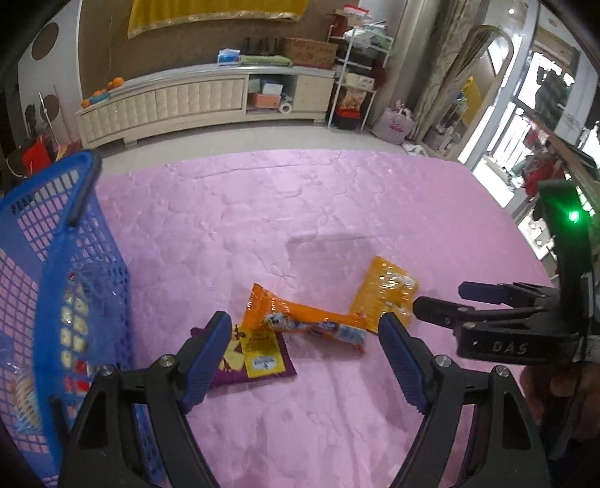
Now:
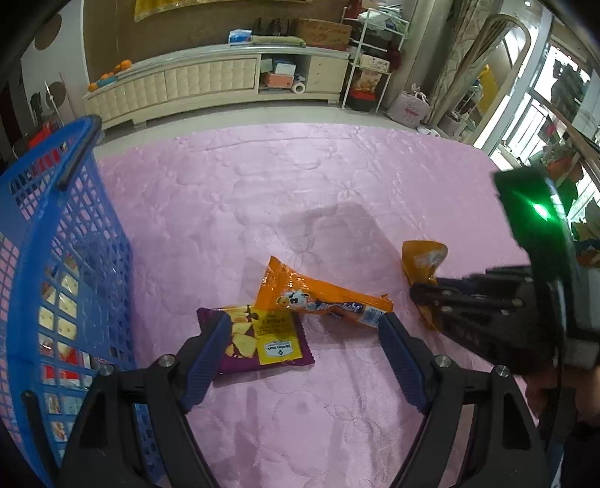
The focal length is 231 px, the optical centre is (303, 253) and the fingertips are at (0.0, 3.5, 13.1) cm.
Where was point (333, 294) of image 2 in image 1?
[310, 314]
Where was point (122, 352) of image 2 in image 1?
[125, 367]
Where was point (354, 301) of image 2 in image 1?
[329, 321]
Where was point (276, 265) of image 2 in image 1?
[259, 290]
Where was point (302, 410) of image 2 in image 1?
[287, 418]
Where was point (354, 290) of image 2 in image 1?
[329, 310]
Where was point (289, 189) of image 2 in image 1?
[272, 217]
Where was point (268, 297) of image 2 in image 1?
[253, 319]
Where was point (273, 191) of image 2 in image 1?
[257, 219]
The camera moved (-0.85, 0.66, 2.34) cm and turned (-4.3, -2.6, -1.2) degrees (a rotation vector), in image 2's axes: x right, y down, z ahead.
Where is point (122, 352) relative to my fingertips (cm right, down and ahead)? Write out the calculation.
In image 1: (125, 367)
Lens distortion: too large to triangulate
Depth ~ 13.3 cm
Right of the camera ~ -15.0 cm
Down from the camera ~ 8.2 cm
From the fingertips = (right, down, depth) - fingertips = (-15.0, 8.2, 13.3) - (0.0, 3.5, 13.1) = (-15.0, 4.7, 0.2) cm
Between the fingers? no
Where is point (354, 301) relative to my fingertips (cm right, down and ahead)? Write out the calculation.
In image 1: (329, 321)
Lens distortion: small
Corrected for the turn = (329, 321) rotated by (4.3, 2.6, 1.2) degrees = (338, 304)
Shift in x = 338 - 354 = -16 px
Pixels from centre = 338 - 303 = 35 px
Depth = (focal length * move right - pixels from centre * move ahead) / shift = (231 * (-0.85) - 35 * 2.34) / (-16) = (-196.35 - 81.9) / (-16) = -278.25 / (-16) = 17.4 cm
Right of the camera ~ 3.9 cm
Down from the camera ~ 3.8 cm
From the fingertips = (right, down, depth) - fingertips = (3.9, 3.8, 17.4) - (0.0, 3.5, 13.1) = (3.9, 0.3, 4.3) cm
Between the fingers? no
